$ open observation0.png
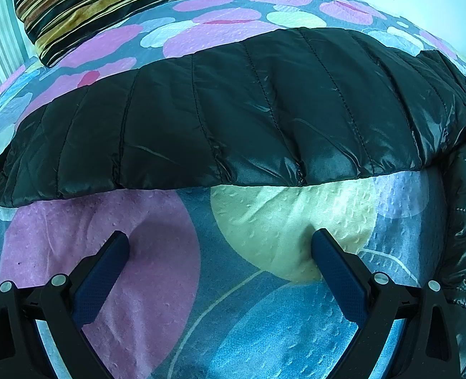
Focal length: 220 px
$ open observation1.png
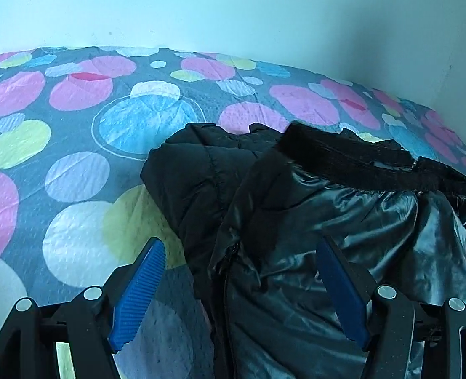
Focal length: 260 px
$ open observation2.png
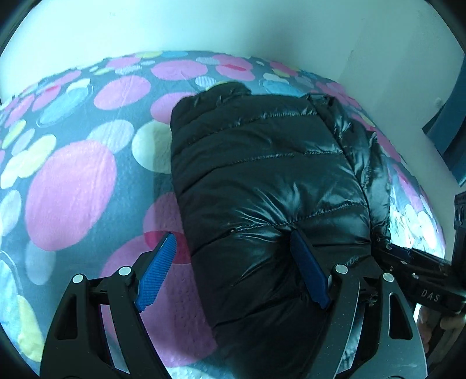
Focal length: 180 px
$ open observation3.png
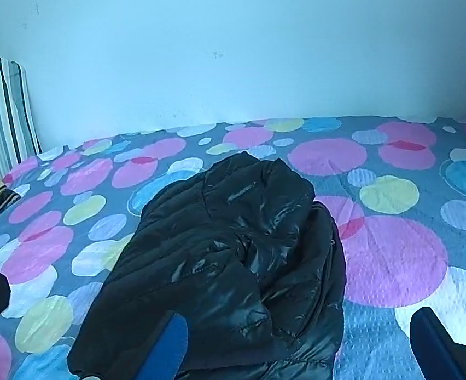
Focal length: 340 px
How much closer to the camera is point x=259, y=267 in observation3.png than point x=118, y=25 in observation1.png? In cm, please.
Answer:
24.1
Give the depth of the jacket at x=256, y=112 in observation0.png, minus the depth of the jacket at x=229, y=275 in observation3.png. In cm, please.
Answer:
-8.0
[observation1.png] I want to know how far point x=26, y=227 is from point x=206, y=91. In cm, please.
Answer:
35.2
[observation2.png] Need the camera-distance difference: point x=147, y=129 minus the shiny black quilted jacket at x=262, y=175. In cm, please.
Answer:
11.6
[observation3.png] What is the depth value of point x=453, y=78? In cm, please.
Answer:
68.3
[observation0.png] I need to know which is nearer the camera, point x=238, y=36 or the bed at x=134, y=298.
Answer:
bed at x=134, y=298
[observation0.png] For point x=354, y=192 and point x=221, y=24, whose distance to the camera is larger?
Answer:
point x=221, y=24
